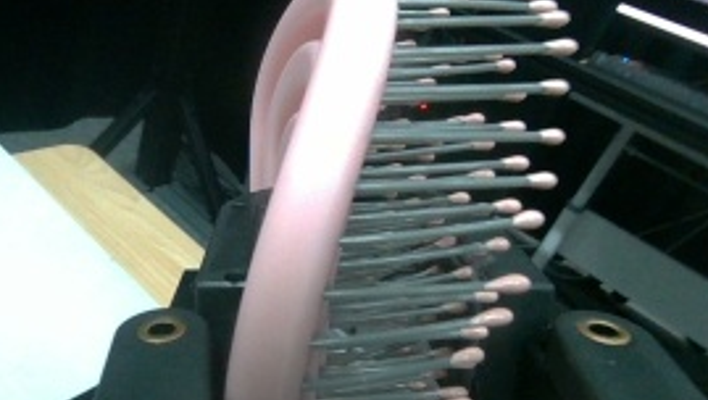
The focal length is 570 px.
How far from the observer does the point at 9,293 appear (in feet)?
1.258

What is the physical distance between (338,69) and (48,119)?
155.7 centimetres

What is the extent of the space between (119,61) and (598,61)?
45.78 inches

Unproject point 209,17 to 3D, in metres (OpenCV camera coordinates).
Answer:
(-0.367, -0.461, 1.417)

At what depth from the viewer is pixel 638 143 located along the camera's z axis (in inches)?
60.07

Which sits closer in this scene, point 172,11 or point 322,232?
point 322,232

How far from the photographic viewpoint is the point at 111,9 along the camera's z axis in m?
1.366

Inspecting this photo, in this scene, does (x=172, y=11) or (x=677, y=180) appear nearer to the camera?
(x=172, y=11)

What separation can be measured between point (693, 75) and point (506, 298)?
4.969 feet

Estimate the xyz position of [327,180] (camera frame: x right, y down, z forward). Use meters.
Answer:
(-0.003, -0.002, 0.062)

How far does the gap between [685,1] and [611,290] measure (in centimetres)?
73.1

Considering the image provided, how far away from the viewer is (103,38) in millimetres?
1393

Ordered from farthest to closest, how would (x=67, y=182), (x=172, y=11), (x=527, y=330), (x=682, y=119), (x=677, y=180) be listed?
(x=677, y=180), (x=172, y=11), (x=682, y=119), (x=67, y=182), (x=527, y=330)

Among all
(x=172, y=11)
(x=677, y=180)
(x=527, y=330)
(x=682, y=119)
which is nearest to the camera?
(x=527, y=330)

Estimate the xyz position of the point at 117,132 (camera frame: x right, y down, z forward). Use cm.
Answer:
(-61.2, -17.3, 142.2)

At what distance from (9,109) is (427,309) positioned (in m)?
1.500

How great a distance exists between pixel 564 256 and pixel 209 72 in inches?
43.22

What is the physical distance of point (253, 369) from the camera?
2.50 inches

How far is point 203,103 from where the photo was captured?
60.81 inches

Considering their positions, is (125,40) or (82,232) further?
(125,40)

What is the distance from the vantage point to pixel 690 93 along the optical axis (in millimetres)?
1257

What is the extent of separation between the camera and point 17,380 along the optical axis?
0.334 metres

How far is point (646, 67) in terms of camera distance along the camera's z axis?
137.8 cm
